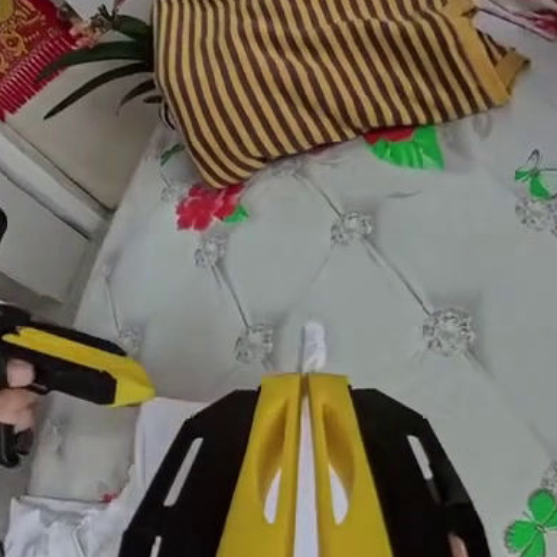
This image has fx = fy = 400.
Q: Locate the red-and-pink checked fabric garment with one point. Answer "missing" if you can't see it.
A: missing
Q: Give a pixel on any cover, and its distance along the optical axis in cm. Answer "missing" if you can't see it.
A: (x=515, y=287), 23.5 cm
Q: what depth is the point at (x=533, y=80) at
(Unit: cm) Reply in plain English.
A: Estimated at 33.3 cm.
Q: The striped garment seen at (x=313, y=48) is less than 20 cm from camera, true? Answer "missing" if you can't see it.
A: no
